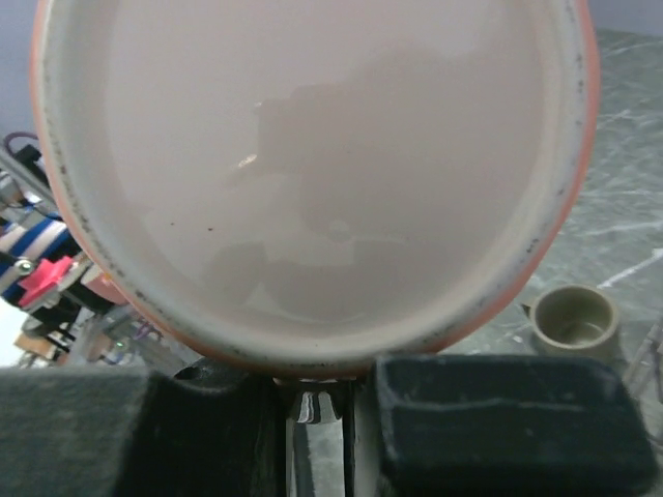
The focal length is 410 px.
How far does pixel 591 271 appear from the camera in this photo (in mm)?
420

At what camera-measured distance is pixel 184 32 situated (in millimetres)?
78

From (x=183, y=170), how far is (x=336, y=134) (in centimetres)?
3.0

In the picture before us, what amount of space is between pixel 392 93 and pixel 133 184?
51mm

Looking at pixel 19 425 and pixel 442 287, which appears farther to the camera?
pixel 442 287

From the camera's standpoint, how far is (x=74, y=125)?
0.071m

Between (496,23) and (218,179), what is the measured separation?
58mm

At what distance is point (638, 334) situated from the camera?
356mm

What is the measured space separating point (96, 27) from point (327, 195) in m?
0.051

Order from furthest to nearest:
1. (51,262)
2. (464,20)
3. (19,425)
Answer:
1. (51,262)
2. (464,20)
3. (19,425)

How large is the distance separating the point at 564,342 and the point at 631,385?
0.059 metres

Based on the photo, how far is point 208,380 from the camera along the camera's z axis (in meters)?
0.071

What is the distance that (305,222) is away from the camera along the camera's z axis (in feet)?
0.253

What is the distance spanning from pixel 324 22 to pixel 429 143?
30 mm

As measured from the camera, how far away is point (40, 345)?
2.434 m

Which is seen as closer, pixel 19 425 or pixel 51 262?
pixel 19 425

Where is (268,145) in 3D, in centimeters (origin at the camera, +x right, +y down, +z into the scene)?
(-1.4, -1.9, 7.8)

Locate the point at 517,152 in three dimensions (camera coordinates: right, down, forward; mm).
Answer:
(32, -16, 72)

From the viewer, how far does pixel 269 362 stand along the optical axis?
73 mm

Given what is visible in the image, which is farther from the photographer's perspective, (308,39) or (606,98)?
(606,98)

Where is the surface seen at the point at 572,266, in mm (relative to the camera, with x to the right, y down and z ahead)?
(251, 23, 436)

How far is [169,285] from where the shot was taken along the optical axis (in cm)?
7.4

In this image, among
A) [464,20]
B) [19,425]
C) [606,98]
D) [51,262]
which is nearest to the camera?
[19,425]
